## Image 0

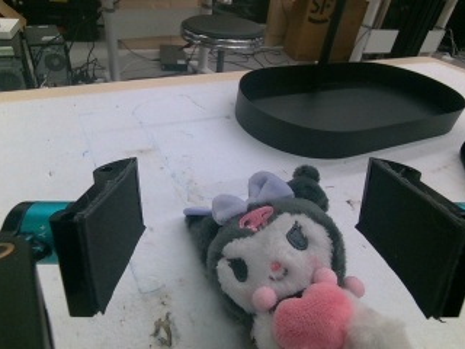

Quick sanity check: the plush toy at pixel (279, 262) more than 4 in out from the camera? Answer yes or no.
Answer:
Yes
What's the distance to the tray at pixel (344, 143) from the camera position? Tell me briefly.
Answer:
About 11.4 in.
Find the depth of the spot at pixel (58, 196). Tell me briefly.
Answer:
Somewhere near 8.6 in.
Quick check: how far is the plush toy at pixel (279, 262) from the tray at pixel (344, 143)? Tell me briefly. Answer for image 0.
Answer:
Around 7.3 in, point to point.
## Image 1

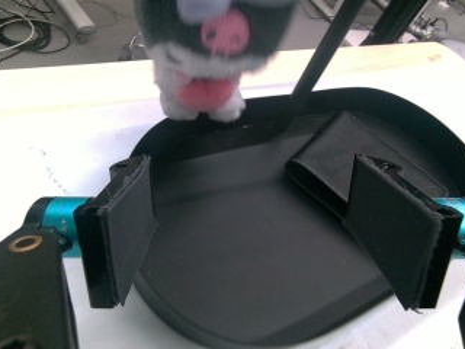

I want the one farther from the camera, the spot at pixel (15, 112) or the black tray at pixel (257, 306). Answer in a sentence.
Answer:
I think the spot at pixel (15, 112).
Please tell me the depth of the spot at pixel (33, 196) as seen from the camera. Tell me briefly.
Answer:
Looks like 6.9 in.
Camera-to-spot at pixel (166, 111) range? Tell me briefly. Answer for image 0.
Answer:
13.2 in, roughly.
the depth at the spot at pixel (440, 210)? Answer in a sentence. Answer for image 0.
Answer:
I'd say 2.9 in.
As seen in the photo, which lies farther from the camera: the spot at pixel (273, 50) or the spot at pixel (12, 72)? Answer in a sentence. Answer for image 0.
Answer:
The spot at pixel (273, 50) is the more distant one.
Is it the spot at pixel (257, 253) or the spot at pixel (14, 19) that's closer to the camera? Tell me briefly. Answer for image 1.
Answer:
The spot at pixel (257, 253).
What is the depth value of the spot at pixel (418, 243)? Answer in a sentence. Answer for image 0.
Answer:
The camera is 3.2 in from the spot at pixel (418, 243).
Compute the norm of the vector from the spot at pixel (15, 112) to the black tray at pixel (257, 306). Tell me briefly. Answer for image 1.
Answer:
Just about 7.8 in.
